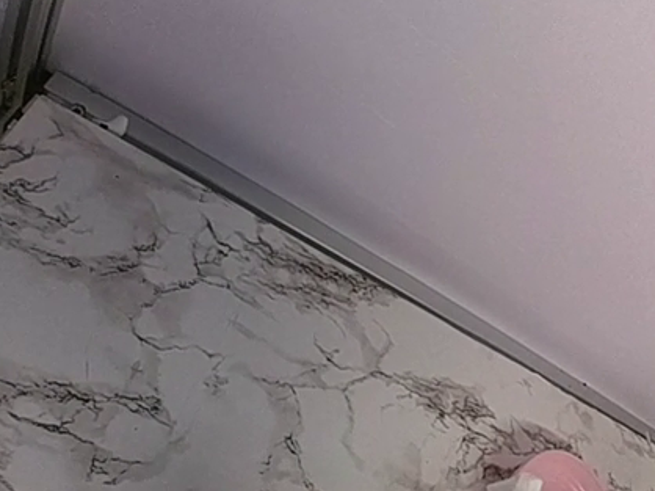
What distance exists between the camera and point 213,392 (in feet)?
0.990

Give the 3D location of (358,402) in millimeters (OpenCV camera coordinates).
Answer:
(21, 108, 355)

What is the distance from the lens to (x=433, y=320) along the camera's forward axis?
436mm

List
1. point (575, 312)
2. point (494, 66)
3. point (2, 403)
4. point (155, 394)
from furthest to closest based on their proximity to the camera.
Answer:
1. point (575, 312)
2. point (494, 66)
3. point (155, 394)
4. point (2, 403)

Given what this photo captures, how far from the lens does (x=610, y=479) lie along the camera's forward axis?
1.584ft

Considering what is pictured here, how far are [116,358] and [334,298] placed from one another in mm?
168

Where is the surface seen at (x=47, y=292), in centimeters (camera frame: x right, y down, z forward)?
(-16.0, 2.4, 27.3)

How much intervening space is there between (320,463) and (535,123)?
0.261m

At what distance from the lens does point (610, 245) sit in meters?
0.388

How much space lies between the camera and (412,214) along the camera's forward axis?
0.410 meters

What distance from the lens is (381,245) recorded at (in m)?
0.443

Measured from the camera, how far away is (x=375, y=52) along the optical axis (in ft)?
1.028

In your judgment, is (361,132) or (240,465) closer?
(240,465)

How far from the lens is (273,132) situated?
37.6 cm

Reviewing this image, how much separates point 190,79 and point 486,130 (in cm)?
20.6

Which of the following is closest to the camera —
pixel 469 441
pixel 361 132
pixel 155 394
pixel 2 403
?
pixel 2 403

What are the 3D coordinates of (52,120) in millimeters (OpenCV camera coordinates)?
(-187, -88, 323)

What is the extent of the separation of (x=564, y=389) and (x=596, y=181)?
26.2 centimetres

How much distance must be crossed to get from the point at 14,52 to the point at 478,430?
0.464 m

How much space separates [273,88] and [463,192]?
156 millimetres

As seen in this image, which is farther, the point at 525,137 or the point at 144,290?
the point at 525,137

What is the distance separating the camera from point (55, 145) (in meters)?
0.317

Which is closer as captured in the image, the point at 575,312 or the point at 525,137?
the point at 525,137
